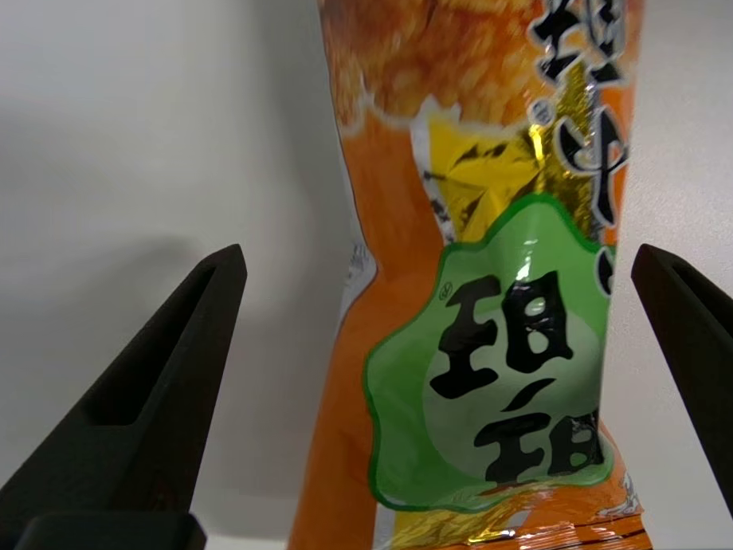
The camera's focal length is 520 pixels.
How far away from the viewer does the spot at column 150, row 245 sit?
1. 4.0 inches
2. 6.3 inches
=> 2
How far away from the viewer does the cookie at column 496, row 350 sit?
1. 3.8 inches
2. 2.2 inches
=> 1
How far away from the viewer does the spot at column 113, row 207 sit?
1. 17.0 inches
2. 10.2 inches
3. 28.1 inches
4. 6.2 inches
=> 4
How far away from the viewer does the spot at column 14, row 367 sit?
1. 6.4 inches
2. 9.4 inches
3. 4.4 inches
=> 1
